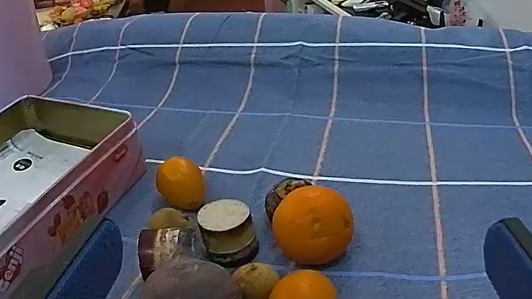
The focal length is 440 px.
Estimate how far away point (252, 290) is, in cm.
21.1
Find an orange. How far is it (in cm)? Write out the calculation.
Location: (314, 219)
Edges: (272, 225), (353, 225)
Apparent size = 353 − 272 = 81 px
True size ≈ 4.5 cm
Distance from the camera = focal length × true size ÷ apparent size = 440 × 4.5 ÷ 81 = 24.4 cm
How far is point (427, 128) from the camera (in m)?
0.382
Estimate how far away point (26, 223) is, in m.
0.218
